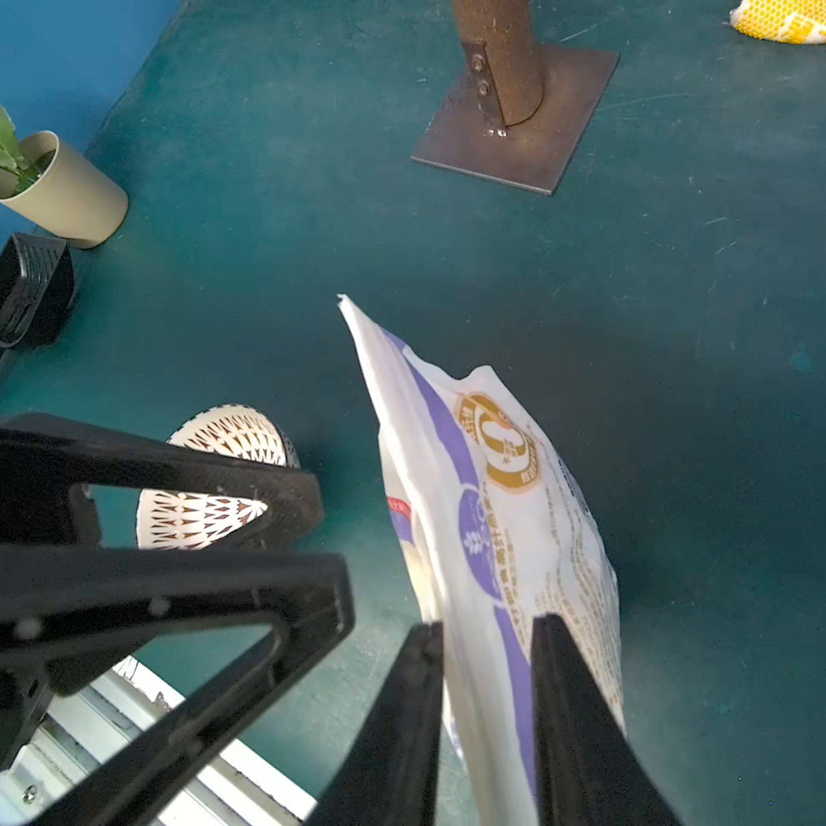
What is the depth value of the bag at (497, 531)? I'd estimate 0.123 metres.
To get my fingers lined up with the bag, which way and how far do I move sideways? Maybe 0.006 metres right.
vertical offset, wrist-cam image, gripper line to the bag 0.003 metres up relative to the gripper axis.
